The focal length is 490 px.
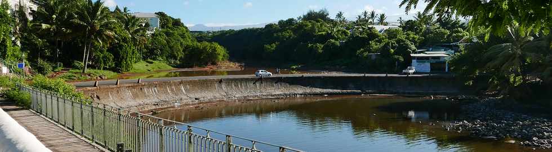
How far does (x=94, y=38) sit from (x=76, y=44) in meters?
10.2

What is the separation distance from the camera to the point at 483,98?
52.6m

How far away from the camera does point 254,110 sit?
46.9m

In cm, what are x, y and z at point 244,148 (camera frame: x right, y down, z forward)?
(-56, 128, 861)

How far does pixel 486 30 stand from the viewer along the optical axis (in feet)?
19.2

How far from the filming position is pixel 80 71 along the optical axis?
6097 cm

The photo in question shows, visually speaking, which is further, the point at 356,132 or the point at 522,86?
the point at 522,86

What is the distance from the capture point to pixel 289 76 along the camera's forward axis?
202 ft

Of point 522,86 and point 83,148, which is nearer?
point 83,148

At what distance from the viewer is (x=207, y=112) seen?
4431 centimetres

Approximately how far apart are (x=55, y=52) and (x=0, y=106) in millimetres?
46426

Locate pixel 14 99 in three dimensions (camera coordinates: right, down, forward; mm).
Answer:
(-12134, 1113, 22641)

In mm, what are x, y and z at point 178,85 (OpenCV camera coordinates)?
(-10253, 1040, 51406)

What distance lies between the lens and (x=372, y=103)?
170 feet

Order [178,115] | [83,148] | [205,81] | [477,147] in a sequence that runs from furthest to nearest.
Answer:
[205,81]
[178,115]
[477,147]
[83,148]

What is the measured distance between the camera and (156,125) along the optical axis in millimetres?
11320

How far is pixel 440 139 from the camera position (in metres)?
31.7

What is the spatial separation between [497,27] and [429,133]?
30340mm

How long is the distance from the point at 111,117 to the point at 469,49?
171ft

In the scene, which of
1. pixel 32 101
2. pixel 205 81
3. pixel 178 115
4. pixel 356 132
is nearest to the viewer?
pixel 32 101

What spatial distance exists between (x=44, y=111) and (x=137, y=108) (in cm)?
2484

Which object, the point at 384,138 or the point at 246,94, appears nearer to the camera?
the point at 384,138

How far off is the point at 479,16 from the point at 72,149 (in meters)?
11.6
